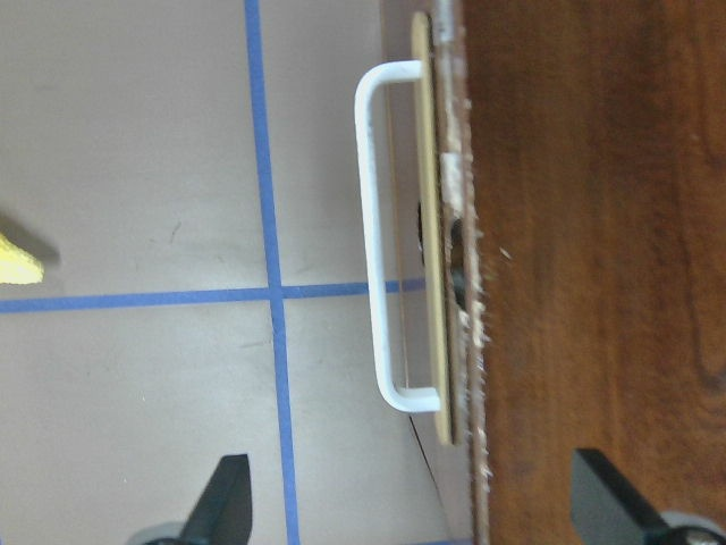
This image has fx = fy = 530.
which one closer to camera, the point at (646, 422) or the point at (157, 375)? The point at (646, 422).
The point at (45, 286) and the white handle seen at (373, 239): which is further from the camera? The point at (45, 286).
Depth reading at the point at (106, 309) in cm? 39.7 cm.
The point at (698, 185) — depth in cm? 20.2 cm.
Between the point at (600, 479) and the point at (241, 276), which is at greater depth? The point at (241, 276).
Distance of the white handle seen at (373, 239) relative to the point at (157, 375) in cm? 25.2 cm.
